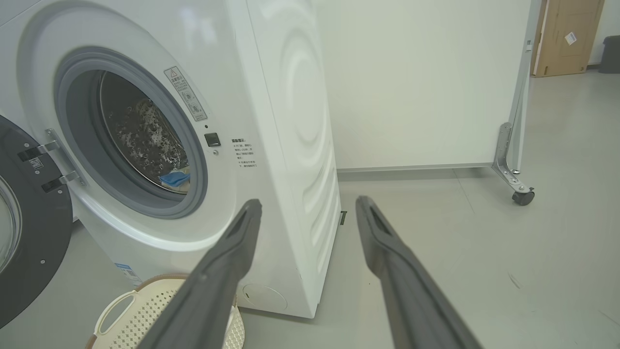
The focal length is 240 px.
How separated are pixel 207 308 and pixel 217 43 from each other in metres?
0.314

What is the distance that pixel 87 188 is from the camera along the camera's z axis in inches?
21.52

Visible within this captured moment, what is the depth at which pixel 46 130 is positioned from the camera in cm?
47.7

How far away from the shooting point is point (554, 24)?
186.5 centimetres

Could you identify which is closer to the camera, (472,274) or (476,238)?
(472,274)

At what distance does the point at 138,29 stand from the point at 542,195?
1198 mm

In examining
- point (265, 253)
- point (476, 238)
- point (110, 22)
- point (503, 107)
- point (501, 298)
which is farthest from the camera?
point (503, 107)

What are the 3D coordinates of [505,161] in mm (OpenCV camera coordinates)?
(754, -51, 905)

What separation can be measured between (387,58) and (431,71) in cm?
16.0

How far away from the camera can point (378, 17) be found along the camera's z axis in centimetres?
77.9

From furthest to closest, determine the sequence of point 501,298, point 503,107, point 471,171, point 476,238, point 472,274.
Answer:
1. point 471,171
2. point 503,107
3. point 476,238
4. point 472,274
5. point 501,298

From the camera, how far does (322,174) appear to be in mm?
645

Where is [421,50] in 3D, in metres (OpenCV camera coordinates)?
(0.375, -0.419, 0.800)

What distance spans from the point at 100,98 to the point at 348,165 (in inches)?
33.56

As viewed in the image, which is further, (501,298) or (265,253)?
(501,298)

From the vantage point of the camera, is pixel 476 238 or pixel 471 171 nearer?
pixel 476 238

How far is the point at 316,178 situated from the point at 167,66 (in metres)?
0.373

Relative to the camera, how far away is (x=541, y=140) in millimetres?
1135

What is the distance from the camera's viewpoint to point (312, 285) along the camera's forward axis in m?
0.555

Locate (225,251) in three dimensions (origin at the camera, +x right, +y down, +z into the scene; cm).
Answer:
(-2.9, 2.7, 8.2)

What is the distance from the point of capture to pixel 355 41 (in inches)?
32.51

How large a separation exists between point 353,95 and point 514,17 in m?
0.543

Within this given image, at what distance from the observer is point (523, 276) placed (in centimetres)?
58.2
